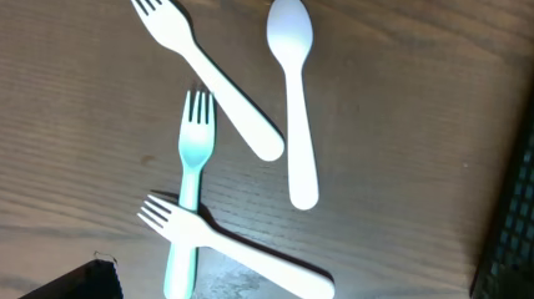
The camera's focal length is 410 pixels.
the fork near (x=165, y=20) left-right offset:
left: 0.100 metres
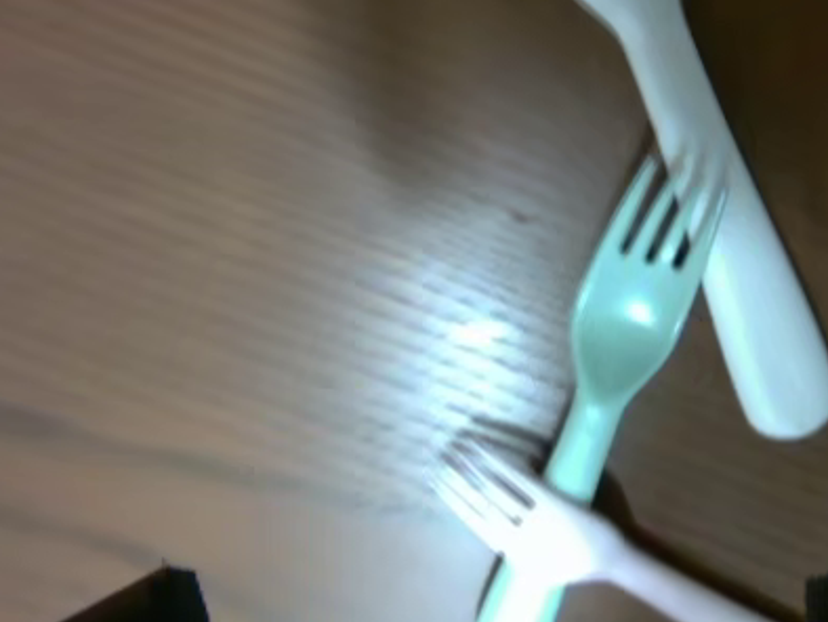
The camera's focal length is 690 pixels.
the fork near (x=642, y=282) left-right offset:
right: 0.034 metres
